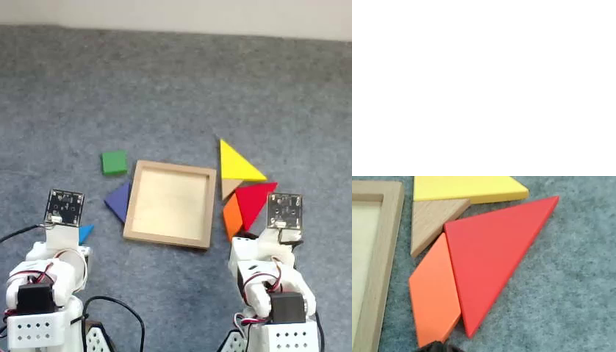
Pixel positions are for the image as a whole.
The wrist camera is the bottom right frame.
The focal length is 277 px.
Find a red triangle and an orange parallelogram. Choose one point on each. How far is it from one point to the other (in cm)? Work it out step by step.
Red triangle: at (490, 254), depth ≈ 15.0 cm
Orange parallelogram: at (435, 294), depth ≈ 14.7 cm
Difference in the image plane ≈ 3.6 cm
Depth difference = 15.0 - 14.7 = 0.3 cm
Straight-line distance = √(difference in the image plane² + depth difference²) = √(3.6² + 0.3²) = 3.6 cm
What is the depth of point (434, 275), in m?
0.150
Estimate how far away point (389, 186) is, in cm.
17.0
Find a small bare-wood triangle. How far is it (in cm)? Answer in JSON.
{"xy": [429, 219], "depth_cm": 16.2}
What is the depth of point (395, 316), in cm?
15.6
